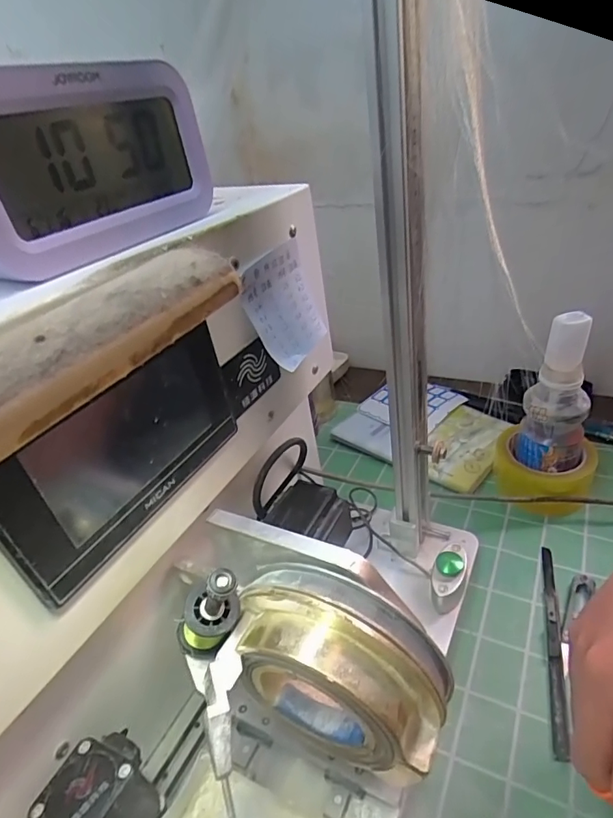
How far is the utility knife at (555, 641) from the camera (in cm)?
40.2
